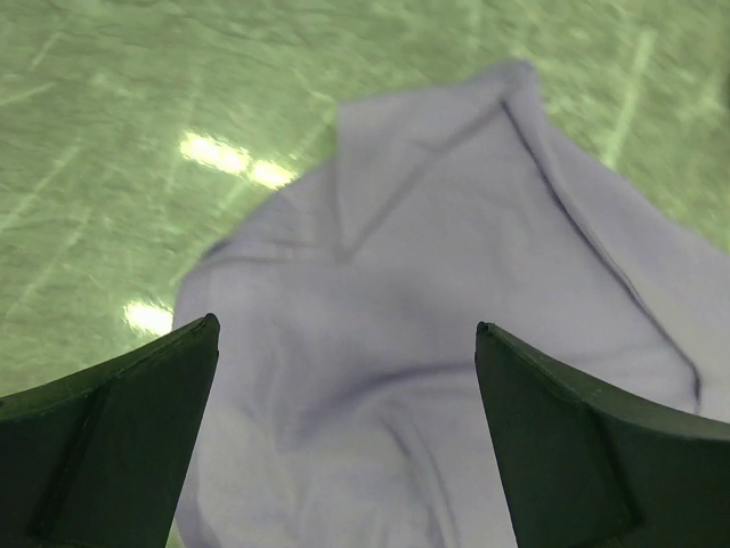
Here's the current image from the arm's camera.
the spot at pixel (x=283, y=99) distance to camera - 29.0 centimetres
point-to-point distance the spot at pixel (x=367, y=199)–the spot at pixel (x=192, y=31) - 15.3 centimetres
the spot at pixel (x=356, y=203) camera depth - 30.2 centimetres
Distance (the spot at pixel (x=356, y=203), the spot at pixel (x=681, y=333)) - 26.8 centimetres
true distance the spot at pixel (x=283, y=99) to the spot at pixel (x=688, y=317) - 33.8 centimetres
the spot at pixel (x=367, y=199) depth (from camera) - 30.2 centimetres
